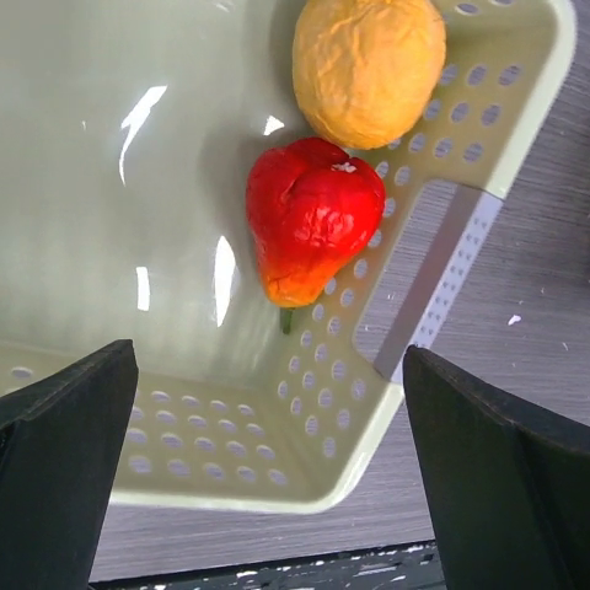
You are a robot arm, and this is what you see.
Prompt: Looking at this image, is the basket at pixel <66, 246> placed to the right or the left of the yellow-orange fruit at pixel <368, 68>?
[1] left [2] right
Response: 1

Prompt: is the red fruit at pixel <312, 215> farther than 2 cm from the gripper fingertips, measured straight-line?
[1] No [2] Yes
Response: 2

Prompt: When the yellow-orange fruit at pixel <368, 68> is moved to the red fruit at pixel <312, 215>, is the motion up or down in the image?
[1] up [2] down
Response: 2

